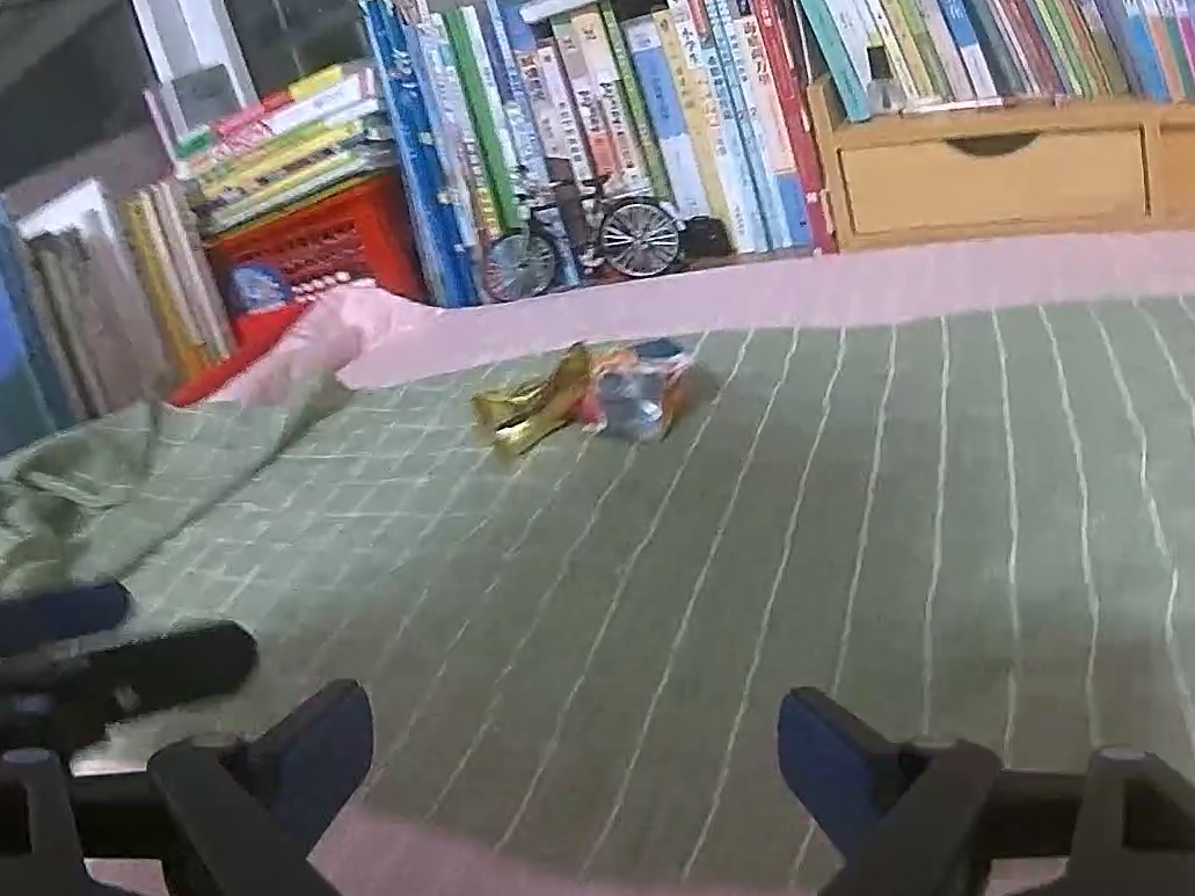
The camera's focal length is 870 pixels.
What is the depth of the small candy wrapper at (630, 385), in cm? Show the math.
True span ≈ 4.5 cm
Edges: (592, 377), (684, 397)
Apparent span = sqrt((684 - 592)^2 + (397 - 377)^2) = 94 px
Depth = focal length * true span / apparent span = 870 * 4.5 / 94 = 41.6 cm
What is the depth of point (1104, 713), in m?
0.21
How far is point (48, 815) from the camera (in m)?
0.07
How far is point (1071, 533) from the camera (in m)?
0.27
